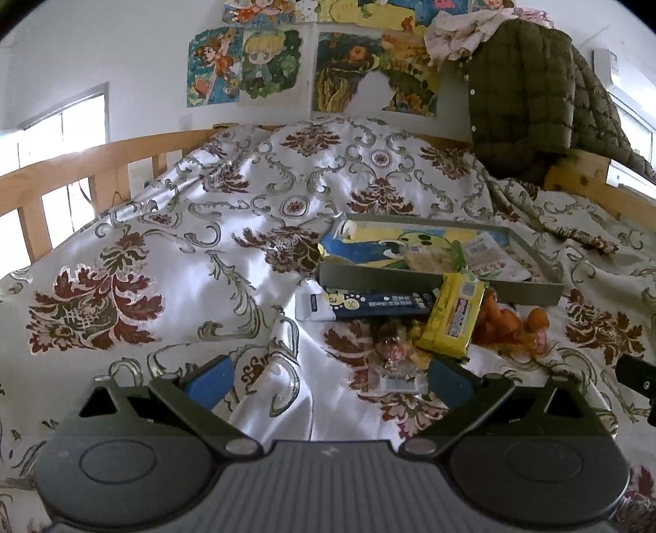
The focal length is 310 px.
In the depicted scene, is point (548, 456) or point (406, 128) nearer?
point (548, 456)

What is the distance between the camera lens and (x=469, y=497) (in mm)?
40

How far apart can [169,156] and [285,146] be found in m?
0.327

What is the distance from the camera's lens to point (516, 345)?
0.292 meters

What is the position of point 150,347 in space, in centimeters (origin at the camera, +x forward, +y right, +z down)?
(22.3, -15.5, 5.4)

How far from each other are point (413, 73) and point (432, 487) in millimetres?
1373

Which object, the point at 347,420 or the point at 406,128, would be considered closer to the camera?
the point at 347,420

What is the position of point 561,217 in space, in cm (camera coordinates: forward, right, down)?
(54.3, 53.2, -15.5)

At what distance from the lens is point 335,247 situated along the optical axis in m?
0.466

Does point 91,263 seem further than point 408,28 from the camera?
No

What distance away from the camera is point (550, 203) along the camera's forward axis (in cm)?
57.9

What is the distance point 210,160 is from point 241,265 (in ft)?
1.759

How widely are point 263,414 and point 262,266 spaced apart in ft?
0.793

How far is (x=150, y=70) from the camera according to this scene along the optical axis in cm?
94.4

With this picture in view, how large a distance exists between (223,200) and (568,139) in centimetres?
89.5

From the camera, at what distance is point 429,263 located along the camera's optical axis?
0.411 m

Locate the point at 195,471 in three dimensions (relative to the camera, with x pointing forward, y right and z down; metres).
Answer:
(0.046, -0.026, 0.036)

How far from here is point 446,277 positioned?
34.0 cm

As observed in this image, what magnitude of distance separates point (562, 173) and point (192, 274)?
92.1cm

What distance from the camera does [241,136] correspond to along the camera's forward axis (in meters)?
0.945

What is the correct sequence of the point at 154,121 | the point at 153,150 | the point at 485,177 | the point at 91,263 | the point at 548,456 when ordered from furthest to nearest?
the point at 154,121, the point at 485,177, the point at 153,150, the point at 91,263, the point at 548,456

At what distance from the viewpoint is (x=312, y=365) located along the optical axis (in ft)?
0.777

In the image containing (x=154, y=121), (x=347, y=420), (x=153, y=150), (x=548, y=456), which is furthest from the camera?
(x=154, y=121)
